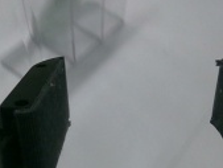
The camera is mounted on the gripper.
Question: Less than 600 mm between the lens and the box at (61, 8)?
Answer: yes

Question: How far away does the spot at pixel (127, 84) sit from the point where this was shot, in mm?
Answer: around 260 mm

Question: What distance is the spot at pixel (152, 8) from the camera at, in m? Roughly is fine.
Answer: around 0.33 m

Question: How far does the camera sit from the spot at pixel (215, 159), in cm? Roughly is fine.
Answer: around 21 cm

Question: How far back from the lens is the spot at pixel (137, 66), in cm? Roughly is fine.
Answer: around 27 cm

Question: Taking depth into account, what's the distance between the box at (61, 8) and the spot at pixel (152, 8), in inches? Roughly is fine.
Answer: around 5 in

